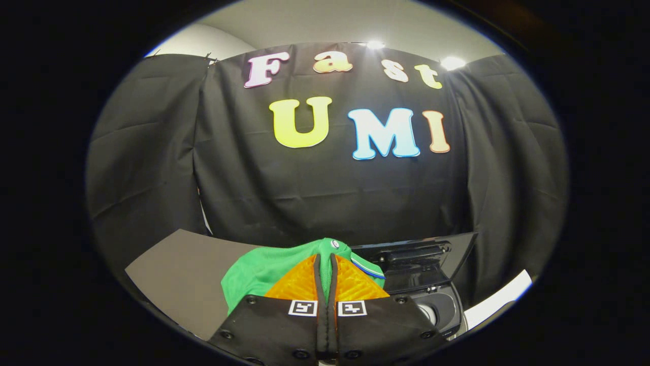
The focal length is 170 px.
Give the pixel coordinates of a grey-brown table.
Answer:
[178, 270]

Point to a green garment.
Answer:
(264,272)

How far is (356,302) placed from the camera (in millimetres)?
62

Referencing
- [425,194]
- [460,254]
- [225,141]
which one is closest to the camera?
[460,254]

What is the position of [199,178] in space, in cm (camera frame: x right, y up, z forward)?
(-69.6, 7.4, 69.0)

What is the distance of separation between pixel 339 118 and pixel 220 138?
2.157 feet

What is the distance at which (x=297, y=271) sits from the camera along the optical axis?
0.100 metres

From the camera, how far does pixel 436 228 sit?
92.3 centimetres

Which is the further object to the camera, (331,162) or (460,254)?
(331,162)

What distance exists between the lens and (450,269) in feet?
1.013

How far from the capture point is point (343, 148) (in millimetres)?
827

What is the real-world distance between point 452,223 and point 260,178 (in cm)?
125.7

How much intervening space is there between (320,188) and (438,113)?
2.954 feet

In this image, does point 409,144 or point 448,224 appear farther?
point 448,224

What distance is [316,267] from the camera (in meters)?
0.106

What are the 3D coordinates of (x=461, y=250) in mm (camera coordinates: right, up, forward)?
(335, -174, 292)

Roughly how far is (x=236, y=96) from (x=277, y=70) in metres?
0.303

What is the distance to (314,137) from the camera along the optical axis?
2.700 feet

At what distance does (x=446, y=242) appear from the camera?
0.286 m

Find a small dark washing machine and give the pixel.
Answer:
[442, 312]
